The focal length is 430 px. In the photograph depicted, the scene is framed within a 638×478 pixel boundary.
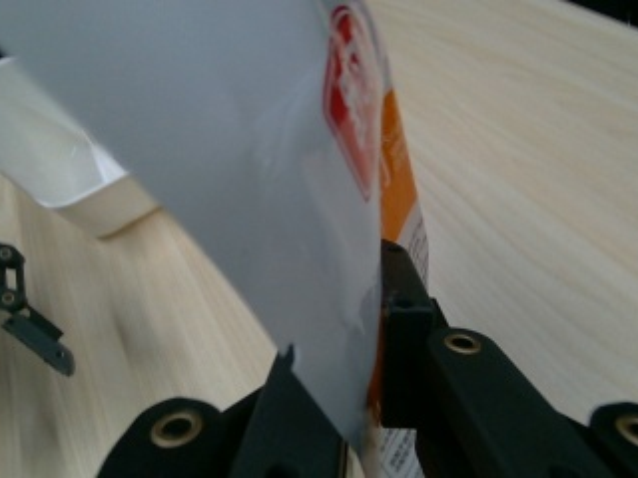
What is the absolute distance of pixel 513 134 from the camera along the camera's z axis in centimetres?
31.9

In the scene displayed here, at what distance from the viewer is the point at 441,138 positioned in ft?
1.08

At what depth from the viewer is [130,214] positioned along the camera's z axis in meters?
0.33

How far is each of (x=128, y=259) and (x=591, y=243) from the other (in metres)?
0.31

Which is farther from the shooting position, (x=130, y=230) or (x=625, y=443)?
(x=130, y=230)

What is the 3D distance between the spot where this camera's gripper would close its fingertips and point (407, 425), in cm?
4.5

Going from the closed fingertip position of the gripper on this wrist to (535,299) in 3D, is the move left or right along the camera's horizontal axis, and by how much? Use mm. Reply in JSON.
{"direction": "right", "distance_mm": 114}

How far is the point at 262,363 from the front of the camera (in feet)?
0.83

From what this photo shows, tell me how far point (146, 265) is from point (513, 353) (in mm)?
247

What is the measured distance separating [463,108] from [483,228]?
0.12m

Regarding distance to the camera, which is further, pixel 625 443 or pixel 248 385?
pixel 248 385

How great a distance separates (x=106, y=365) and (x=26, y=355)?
64mm

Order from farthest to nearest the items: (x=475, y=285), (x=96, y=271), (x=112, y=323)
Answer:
1. (x=96, y=271)
2. (x=112, y=323)
3. (x=475, y=285)

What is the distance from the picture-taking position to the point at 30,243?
1.150 feet

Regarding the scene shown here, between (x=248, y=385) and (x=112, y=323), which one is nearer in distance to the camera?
(x=248, y=385)

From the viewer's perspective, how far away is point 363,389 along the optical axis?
0.07m

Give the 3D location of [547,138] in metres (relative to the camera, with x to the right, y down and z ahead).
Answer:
(0.165, -0.073, 0.311)

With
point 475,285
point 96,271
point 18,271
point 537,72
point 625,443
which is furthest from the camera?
point 537,72

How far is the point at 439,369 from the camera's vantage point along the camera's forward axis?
0.07 meters

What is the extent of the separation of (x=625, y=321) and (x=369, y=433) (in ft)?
0.73

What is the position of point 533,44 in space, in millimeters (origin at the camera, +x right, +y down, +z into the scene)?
(186, -169, 373)

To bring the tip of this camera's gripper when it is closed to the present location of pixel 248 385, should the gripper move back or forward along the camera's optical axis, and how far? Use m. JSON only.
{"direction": "forward", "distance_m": 0.136}

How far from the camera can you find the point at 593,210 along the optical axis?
0.887 ft

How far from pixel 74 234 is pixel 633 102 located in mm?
439

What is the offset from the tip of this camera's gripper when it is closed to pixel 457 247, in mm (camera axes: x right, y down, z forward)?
(78, -1, 161)

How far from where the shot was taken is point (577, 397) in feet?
0.70

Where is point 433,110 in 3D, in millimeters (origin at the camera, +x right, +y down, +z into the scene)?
(93, -104, 350)
